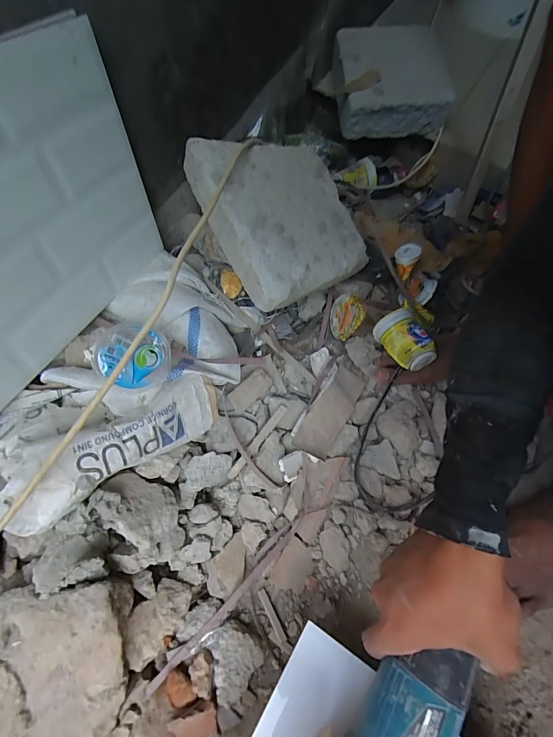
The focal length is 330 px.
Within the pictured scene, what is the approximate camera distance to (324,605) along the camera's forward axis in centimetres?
42.2

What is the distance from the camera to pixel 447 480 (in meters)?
0.27

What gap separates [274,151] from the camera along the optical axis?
0.48 metres

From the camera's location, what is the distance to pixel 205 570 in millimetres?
419

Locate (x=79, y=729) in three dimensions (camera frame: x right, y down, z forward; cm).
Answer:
(-19.8, 36.3, 32.9)

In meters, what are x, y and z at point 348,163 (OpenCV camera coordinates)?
(0.161, -0.461, 0.735)

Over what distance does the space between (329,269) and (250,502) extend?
352 millimetres

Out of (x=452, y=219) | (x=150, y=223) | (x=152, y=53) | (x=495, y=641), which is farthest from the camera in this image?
(x=452, y=219)

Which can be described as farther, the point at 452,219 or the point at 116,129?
the point at 452,219

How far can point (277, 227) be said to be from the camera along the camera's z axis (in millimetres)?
459

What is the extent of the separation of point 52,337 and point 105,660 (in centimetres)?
34.4

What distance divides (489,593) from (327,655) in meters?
0.18

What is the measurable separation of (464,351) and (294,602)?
0.37m

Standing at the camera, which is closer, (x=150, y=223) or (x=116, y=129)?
(x=116, y=129)

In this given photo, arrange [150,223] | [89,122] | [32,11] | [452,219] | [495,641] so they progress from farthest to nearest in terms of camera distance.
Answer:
1. [452,219]
2. [150,223]
3. [89,122]
4. [32,11]
5. [495,641]

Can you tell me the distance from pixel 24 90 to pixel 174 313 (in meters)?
0.24

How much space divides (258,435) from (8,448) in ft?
0.94

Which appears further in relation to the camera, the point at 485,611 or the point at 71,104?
the point at 71,104

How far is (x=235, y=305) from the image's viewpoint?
52.7cm

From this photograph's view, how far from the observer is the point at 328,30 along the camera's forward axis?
0.73 m

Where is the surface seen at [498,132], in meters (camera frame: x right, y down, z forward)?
(0.384, -0.408, 0.566)

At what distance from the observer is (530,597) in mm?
399

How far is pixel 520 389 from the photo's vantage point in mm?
280
